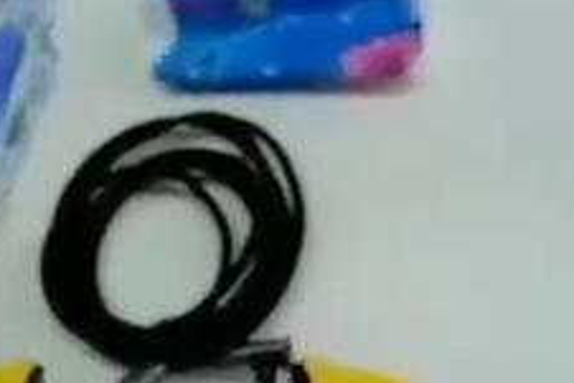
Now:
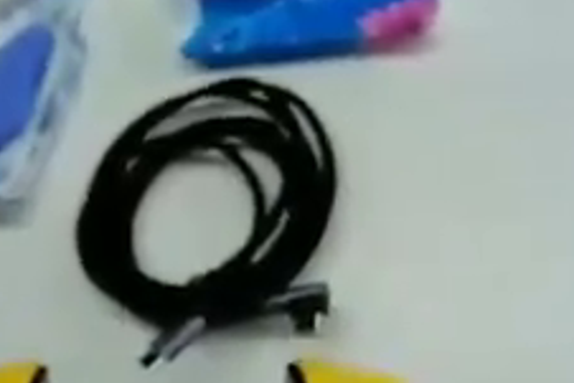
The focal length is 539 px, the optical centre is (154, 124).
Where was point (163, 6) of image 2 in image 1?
[138, 16]
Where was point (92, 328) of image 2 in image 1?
[57, 360]
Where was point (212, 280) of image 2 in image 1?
[175, 324]
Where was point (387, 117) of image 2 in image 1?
[362, 162]
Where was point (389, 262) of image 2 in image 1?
[355, 317]
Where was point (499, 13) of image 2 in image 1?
[485, 57]
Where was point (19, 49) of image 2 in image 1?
out of view
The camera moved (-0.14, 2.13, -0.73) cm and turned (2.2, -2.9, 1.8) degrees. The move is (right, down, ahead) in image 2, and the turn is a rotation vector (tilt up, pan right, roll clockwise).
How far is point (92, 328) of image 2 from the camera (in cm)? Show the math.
In image 1: (57, 360)
Lens distortion: too large to triangulate
Depth by eye ~ 20.7 cm
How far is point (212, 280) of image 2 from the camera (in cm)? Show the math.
In image 1: (175, 324)
Lens distortion: too large to triangulate
Depth by eye ~ 17.3 cm
